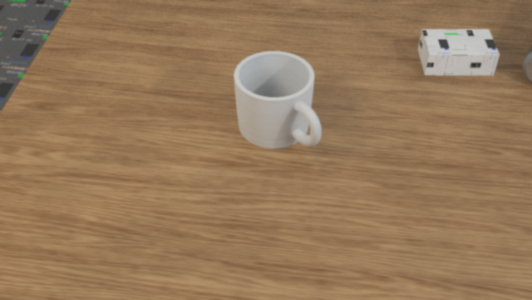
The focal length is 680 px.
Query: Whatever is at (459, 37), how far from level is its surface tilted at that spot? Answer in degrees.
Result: About 0°.
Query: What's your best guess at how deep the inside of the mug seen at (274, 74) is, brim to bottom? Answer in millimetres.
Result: About 59 mm.
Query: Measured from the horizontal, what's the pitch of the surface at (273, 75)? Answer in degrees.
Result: About 88°.
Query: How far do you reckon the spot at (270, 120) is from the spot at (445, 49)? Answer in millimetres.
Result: About 224 mm.
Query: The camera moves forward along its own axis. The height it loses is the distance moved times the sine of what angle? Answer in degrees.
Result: About 44°.
